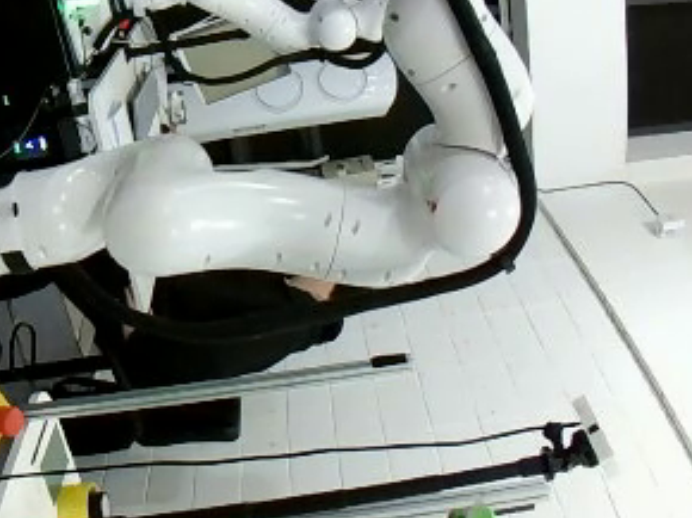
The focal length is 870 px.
proximity winner the spot at pixel (614, 247) vs the spot at pixel (151, 187): the spot at pixel (151, 187)
3D distance between the spot at pixel (569, 223) and the spot at pixel (614, 247): 0.37 m
viewer distance to the spot at pixel (552, 449): 0.66 m
the spot at pixel (423, 368) or the spot at pixel (569, 223) in front: the spot at pixel (423, 368)
